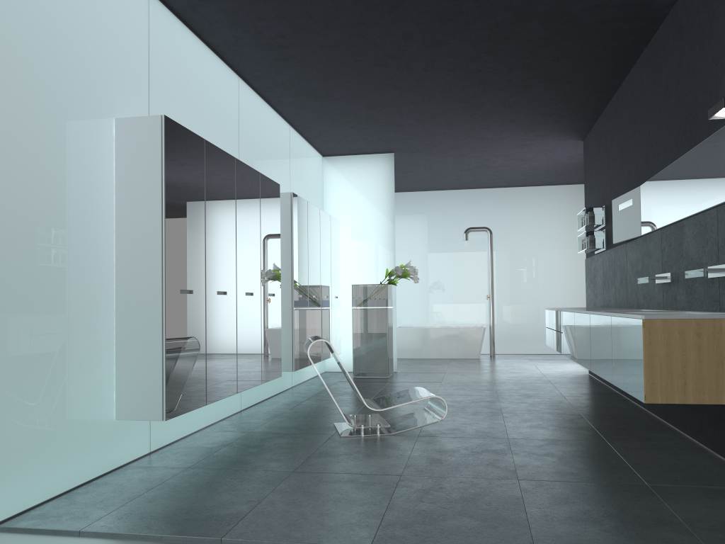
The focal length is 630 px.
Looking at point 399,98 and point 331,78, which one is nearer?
point 331,78

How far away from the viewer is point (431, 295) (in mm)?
14458

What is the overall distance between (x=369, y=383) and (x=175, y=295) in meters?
5.05

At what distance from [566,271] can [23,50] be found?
12195 mm

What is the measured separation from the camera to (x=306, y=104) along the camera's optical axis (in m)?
8.18

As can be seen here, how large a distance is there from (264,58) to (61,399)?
4189 mm

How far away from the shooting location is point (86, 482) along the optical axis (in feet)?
13.8

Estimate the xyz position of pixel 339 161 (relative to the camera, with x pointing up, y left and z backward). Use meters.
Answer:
(2.18, 0.40, -10.98)

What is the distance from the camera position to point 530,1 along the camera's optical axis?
5464 mm

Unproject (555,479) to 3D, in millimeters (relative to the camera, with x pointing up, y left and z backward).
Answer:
(-1282, -1274, -4146)

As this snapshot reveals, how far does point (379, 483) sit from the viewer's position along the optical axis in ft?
13.5

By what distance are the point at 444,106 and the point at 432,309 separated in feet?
22.3

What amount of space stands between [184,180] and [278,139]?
3.87m

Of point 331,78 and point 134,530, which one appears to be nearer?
point 134,530

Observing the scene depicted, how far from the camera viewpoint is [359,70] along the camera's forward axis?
7.02 metres

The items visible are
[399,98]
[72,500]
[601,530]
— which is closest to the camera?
[601,530]

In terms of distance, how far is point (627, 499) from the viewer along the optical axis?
3.73 metres

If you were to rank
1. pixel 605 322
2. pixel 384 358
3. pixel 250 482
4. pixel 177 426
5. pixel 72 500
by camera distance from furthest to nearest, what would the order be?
pixel 384 358 → pixel 177 426 → pixel 605 322 → pixel 250 482 → pixel 72 500

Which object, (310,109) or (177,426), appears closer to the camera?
(177,426)

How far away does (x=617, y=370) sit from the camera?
4.72m

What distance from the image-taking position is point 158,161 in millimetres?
4559

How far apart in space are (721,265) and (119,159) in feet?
14.6

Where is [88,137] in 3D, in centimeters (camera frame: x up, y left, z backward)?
(102, 188, -431)
